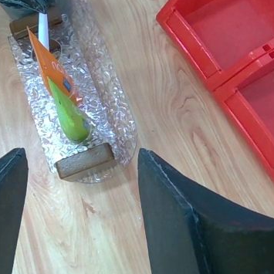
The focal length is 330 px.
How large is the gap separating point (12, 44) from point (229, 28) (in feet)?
0.923

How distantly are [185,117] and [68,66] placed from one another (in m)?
0.160

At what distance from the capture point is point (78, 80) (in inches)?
14.22

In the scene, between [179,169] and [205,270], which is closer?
[205,270]

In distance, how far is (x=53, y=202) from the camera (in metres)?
0.404

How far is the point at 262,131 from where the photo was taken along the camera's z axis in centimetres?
38.1

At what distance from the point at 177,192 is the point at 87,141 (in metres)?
0.255

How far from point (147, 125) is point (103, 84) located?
7.8 centimetres

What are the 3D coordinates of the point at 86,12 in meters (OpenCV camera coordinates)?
(-0.071, -0.175, 0.449)

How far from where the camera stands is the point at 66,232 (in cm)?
39.8

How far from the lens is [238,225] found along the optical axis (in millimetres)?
72

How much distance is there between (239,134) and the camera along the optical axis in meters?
0.427

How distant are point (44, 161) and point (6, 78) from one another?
0.128 meters

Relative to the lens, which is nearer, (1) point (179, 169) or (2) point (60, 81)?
(2) point (60, 81)

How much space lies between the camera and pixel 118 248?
398mm

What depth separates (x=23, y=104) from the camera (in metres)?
0.424

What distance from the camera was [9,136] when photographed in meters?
0.416

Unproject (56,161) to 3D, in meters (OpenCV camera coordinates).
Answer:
(-0.090, 0.026, 0.359)

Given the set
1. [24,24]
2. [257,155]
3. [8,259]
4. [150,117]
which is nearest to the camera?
[8,259]

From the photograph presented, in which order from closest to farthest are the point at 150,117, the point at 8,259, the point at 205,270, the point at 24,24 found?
the point at 205,270 < the point at 8,259 < the point at 24,24 < the point at 150,117

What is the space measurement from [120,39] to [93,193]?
0.680ft

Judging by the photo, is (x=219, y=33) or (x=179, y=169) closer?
(x=179, y=169)

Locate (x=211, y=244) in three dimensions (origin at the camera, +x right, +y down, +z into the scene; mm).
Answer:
(14, 20, 67)
